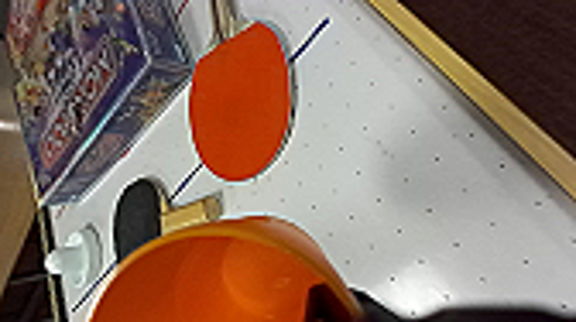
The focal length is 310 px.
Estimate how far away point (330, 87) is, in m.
0.264
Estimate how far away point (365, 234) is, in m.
0.240
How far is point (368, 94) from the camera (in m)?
0.243
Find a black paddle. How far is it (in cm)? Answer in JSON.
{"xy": [138, 214], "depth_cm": 43.7}
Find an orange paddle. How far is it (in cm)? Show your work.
Position in the image: (241, 104)
Edges: (240, 25), (240, 179)
Size in pixels = 179 − 25 = 154 px
Physical size ≈ 16.0 cm
Distance = focal length × physical size / size in pixels = 310 × 16.0 / 154 = 32.2 cm
